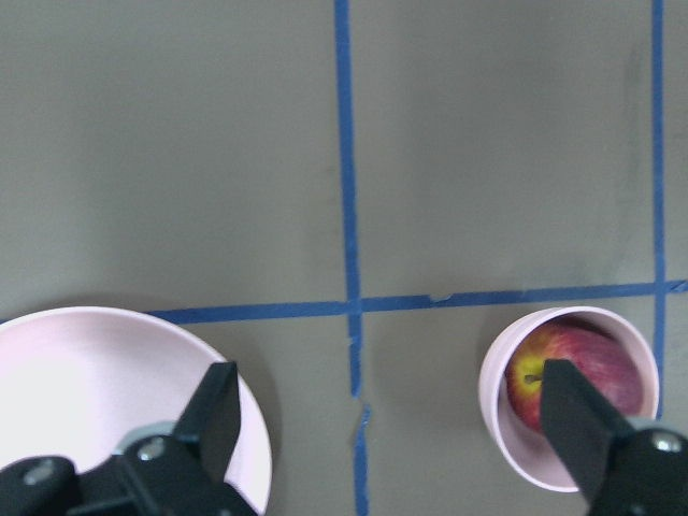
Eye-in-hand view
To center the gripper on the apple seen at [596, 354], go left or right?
right

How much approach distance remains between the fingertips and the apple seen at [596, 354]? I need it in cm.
15.0 centimeters

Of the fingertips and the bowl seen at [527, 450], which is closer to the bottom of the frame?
the bowl seen at [527, 450]

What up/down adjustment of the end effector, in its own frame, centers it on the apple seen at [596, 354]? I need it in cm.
5.4 centimeters down

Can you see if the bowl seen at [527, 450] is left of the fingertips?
nope

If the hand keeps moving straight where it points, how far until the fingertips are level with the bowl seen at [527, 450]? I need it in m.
0.153 meters

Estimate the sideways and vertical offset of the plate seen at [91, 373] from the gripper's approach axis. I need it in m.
0.170 meters left, then 0.059 meters down

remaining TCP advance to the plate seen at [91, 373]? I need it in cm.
12.6 centimeters

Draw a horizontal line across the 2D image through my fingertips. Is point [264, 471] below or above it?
below

